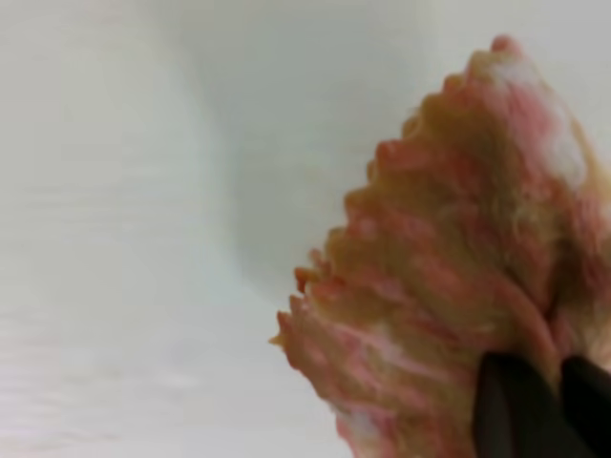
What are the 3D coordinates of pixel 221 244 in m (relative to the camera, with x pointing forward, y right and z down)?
(0.184, -0.023, 0.000)

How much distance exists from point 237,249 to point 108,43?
72mm

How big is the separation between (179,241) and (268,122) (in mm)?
47

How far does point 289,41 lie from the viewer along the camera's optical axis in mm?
170

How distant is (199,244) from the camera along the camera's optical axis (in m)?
0.184

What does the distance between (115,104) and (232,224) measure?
0.164 ft

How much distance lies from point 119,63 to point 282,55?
0.048 meters

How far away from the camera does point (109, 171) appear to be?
180 mm

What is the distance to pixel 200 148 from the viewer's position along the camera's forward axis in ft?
0.582

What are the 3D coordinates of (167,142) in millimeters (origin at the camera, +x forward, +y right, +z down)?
(177, -39, -32)

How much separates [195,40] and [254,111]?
0.026m

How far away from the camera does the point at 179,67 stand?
172 millimetres

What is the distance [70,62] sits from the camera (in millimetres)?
173

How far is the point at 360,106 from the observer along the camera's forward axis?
174mm

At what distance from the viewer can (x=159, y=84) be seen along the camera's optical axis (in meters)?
0.173

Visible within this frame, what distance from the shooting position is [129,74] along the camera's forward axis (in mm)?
173

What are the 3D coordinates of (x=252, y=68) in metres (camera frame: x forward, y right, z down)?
(0.172, -0.013, -0.052)
